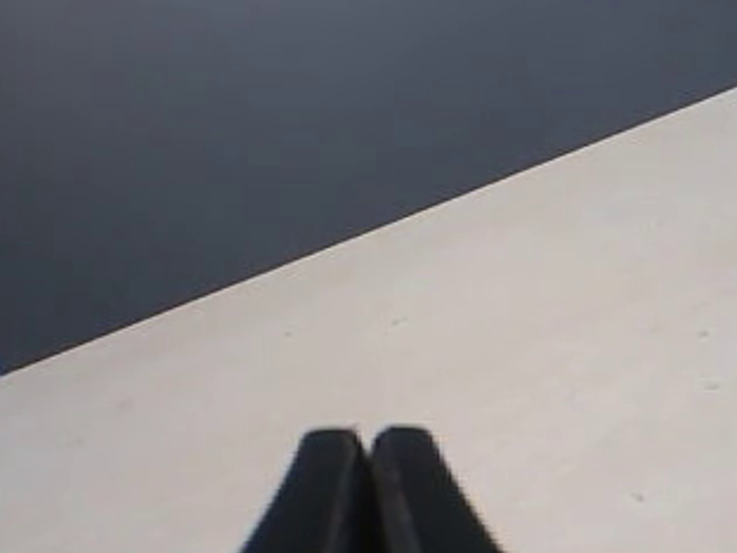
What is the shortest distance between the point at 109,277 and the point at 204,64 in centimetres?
20.6

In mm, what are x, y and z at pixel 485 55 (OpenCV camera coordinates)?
(96, -181, 945)

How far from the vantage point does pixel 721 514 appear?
41.0cm

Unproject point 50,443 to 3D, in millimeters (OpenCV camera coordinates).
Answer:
(-172, 90, 635)

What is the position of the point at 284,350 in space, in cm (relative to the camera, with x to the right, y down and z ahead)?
(-4.5, 4.0, 62.6)

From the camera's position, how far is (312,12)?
2.997 ft

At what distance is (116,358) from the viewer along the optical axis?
695 millimetres

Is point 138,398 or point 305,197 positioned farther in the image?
point 305,197

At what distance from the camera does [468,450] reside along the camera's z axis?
1.615ft

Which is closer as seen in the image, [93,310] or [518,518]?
[518,518]

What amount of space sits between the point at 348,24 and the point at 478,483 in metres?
0.530

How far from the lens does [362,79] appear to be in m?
0.941

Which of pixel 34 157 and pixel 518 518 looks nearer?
pixel 518 518

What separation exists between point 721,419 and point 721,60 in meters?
0.594

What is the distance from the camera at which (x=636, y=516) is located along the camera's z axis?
1.390ft

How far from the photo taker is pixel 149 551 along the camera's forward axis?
1.699 ft

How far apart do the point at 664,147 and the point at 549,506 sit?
0.965ft

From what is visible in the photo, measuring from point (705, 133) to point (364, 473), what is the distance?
1.963 feet

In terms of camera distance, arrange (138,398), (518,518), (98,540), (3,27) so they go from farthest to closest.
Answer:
(3,27) > (138,398) > (98,540) > (518,518)

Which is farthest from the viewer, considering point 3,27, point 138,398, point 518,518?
point 3,27

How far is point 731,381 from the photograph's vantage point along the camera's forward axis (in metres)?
0.468

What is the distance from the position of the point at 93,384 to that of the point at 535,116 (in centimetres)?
46.4

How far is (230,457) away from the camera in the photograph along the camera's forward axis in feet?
1.825
